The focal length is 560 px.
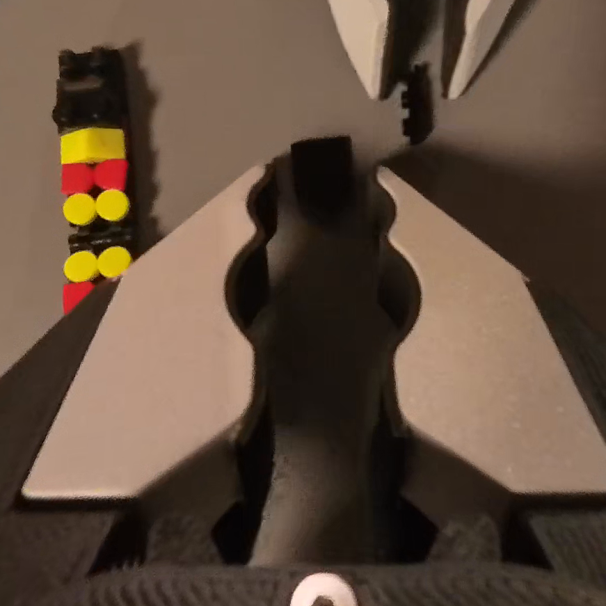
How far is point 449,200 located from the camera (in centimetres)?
15.2

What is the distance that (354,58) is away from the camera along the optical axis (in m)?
0.142

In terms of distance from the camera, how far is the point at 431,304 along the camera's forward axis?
0.091 metres

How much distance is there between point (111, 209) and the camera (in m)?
0.143

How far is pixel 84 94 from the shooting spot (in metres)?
0.142

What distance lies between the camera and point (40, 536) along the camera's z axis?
0.065 m

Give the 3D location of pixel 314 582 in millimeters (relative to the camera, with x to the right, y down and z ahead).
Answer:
(1, 25, 57)

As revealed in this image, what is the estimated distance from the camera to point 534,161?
0.152m

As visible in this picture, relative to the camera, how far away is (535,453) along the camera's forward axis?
70mm

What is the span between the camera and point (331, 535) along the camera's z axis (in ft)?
0.487
